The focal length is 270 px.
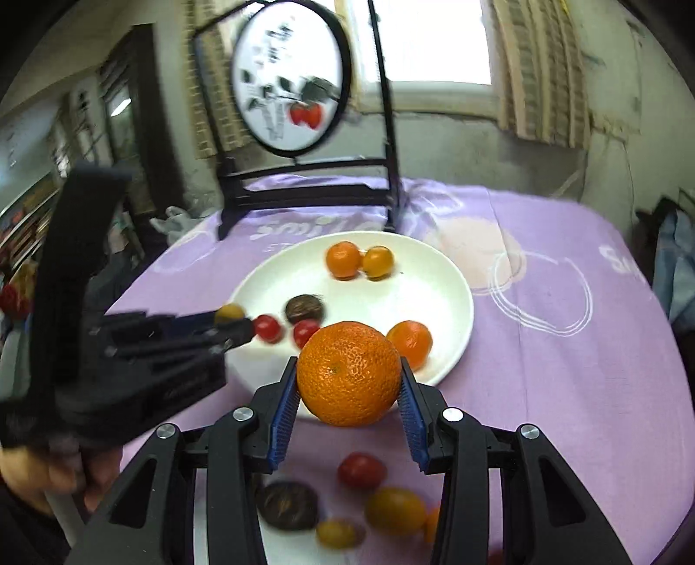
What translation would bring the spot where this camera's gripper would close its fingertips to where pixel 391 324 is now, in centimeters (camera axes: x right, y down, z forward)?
(4.2, -0.8, 14.1)

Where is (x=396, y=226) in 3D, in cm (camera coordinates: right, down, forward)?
(7.1, -10.5, 38.9)

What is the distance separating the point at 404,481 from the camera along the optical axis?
0.528 ft

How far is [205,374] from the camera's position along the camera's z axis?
0.318 ft

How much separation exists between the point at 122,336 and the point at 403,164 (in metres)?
1.051

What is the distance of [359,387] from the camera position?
0.308 feet

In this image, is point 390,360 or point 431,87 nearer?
point 390,360

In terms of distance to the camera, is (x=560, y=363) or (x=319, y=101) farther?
(x=319, y=101)

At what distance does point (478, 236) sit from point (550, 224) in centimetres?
15.5

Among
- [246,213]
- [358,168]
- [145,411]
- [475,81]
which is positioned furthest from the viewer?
[358,168]

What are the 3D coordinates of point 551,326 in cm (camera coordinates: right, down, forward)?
(21.4, 3.2, 22.3)

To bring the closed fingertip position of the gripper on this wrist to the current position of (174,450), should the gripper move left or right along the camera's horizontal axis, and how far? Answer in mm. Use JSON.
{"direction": "left", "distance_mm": 50}

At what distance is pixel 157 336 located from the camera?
0.474ft

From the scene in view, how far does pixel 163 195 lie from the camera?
1.210 m

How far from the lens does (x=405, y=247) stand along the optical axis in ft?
1.085

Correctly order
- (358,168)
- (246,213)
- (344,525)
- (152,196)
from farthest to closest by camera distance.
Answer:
(152,196) > (358,168) > (246,213) > (344,525)

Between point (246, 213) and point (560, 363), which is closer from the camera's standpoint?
point (560, 363)

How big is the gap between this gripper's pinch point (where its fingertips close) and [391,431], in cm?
10.1

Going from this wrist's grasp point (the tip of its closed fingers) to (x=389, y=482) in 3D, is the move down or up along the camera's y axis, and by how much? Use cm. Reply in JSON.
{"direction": "down", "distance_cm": 10.1}

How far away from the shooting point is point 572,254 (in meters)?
0.287

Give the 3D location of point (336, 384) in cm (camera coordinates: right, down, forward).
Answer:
(-0.4, 3.2, 9.4)

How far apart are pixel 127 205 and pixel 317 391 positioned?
2.040 m

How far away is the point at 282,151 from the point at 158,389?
1.493 feet

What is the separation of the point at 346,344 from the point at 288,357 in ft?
0.549

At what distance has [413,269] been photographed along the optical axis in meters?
0.318

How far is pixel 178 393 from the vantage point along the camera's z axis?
8.4 centimetres

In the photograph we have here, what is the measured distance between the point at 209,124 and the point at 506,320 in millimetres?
593
